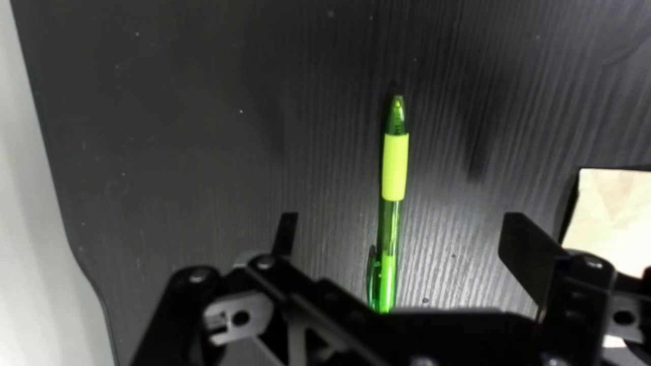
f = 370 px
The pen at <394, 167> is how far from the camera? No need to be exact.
17 centimetres
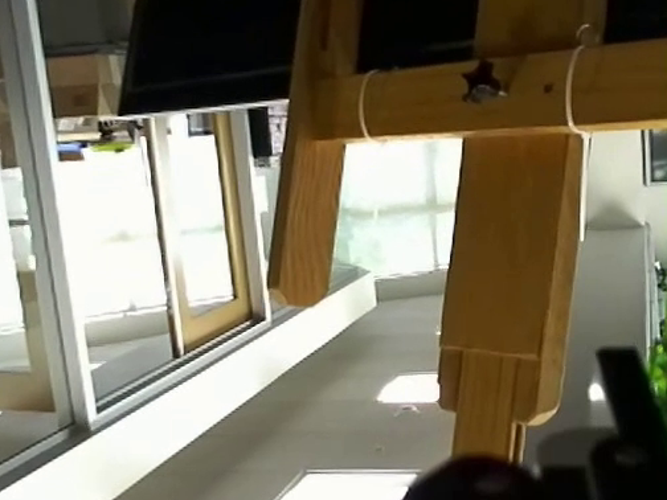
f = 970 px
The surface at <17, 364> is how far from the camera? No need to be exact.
501 centimetres
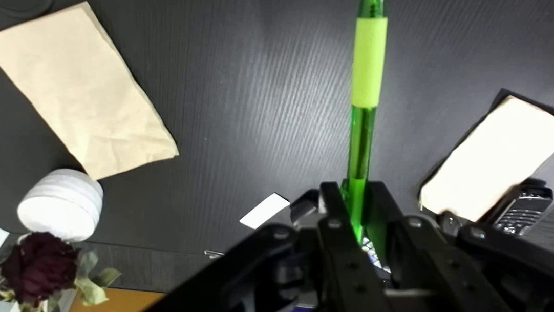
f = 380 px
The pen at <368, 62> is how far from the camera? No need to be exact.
14 centimetres
